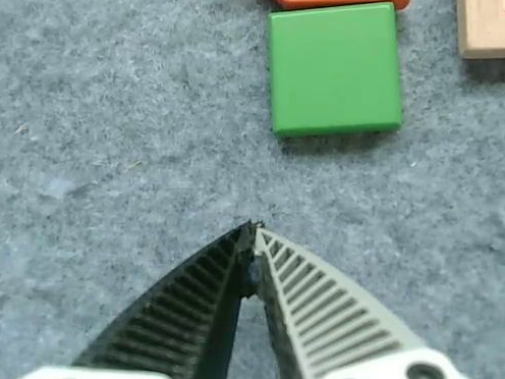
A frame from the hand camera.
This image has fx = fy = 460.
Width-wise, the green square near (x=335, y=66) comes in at 3.4 centimeters.
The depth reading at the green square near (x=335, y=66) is 12.5 centimeters.
